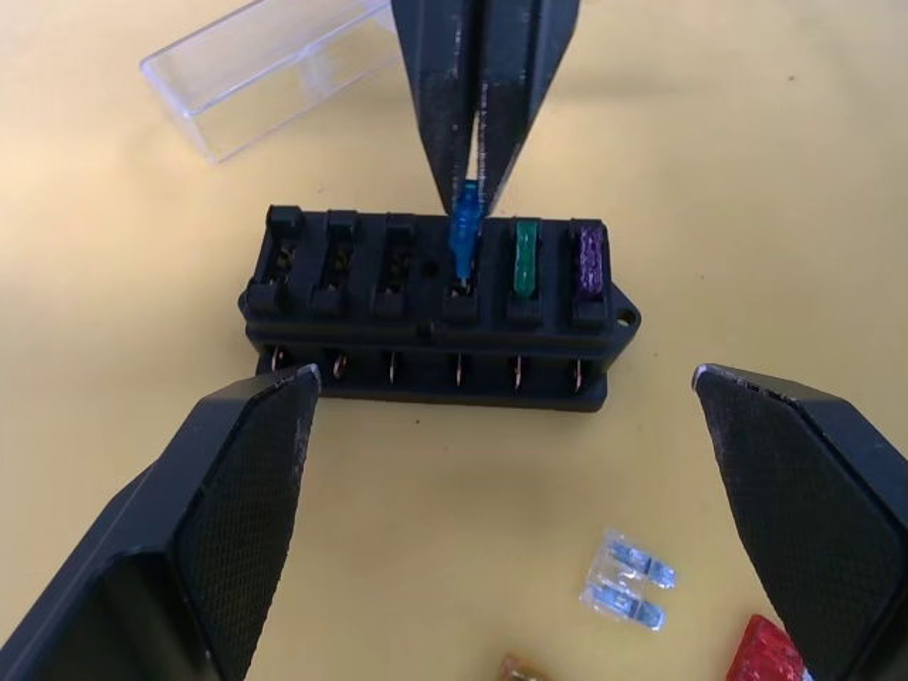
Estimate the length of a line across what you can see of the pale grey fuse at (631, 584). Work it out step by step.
Actual size ≈ 1.5 cm
Opposite edges: (620, 616), (643, 550)
Apparent size = √((643 − 620)² + (616 − 550)²) = 70 px
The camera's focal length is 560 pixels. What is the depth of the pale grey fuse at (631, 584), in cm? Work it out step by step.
Depth = focal length × actual size / apparent size = 560 × 1.5 / 70 = 12.0 cm
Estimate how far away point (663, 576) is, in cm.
12.5
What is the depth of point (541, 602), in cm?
12.5
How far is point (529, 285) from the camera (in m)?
0.13
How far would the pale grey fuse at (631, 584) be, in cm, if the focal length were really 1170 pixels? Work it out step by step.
Depth = focal length × actual size / apparent size = 1170 × 1.5 / 70 = 25.1 cm
